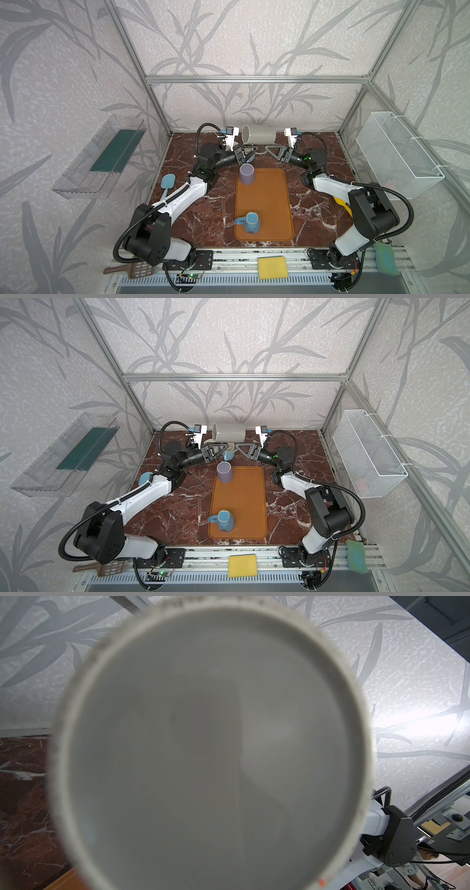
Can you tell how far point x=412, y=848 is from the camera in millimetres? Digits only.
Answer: 306
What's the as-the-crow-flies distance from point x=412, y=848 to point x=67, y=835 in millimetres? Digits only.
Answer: 488
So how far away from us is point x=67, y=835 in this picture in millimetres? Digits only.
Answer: 62
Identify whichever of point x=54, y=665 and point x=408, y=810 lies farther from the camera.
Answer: point x=408, y=810
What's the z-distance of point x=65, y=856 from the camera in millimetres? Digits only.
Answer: 286
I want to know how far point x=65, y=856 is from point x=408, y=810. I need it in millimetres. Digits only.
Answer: 1040
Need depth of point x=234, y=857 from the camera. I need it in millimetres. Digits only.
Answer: 70
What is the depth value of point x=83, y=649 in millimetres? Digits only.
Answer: 398
